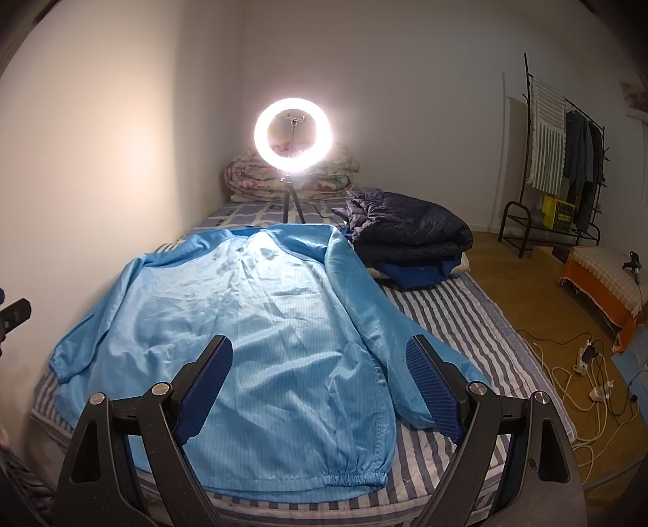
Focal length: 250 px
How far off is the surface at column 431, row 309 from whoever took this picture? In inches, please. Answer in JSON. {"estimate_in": 18.2}
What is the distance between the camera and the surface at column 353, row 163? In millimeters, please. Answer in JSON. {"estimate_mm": 1258}
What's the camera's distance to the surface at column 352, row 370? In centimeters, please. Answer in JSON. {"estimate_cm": 31.8}
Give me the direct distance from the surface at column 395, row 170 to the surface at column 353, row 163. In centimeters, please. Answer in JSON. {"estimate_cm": 58.4}
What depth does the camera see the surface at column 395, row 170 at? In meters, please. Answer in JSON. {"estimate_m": 1.679}
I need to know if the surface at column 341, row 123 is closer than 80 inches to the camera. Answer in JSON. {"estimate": true}
